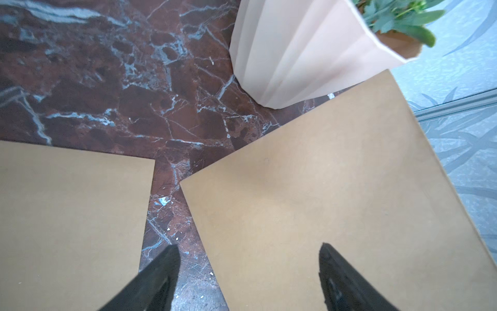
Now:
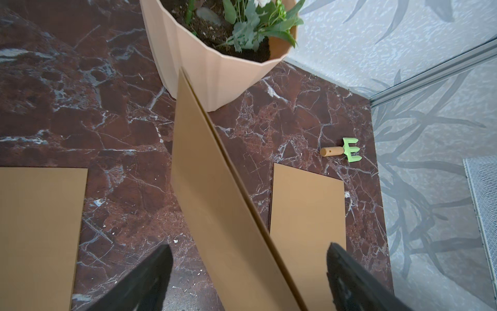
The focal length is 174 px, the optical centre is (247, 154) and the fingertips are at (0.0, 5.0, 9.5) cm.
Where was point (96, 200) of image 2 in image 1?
[161, 197]
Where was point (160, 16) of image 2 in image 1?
out of view
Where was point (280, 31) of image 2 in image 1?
[413, 25]
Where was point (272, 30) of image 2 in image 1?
[399, 23]
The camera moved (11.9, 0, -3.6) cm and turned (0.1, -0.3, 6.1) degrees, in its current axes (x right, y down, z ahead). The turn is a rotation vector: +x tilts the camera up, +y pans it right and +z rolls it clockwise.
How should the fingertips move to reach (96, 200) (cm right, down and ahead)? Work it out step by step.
In image 1: (161, 197)
Lens distortion: small
Corrected for the turn = (161, 197) rotated by (-0.1, 0.3, -6.1) degrees = (167, 206)
Parallax in x = 167 - 96 = 71 px
Pixels from centre = 167 - 247 = -80 px
Depth = (focal length × move right - pixels from centre × move ahead) / parallax = (174 × 11.9 - (-80) × (-3.6)) / 71 = (2070.6 - 288) / 71 = 1782.6 / 71 = 25.1 cm
Right of the camera ≈ -21.8 cm
Down from the camera ≈ 6.2 cm
Offset = (right, down, depth) - fingertips = (-21.8, 6.2, 25.1) - (0.0, 5.0, 9.5) = (-21.8, 1.2, 15.6) cm
Between the fingers? no
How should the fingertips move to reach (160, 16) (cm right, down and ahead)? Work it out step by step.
In image 1: out of view, so can't triangulate
Depth ≈ 16.1 cm
Right of the camera ≈ -8.1 cm
Down from the camera ≈ -12.0 cm
Offset = (right, down, depth) - fingertips = (-8.1, -12.0, 16.1) - (0.0, 5.0, 9.5) = (-8.1, -17.0, 6.6) cm
Between the fingers? no
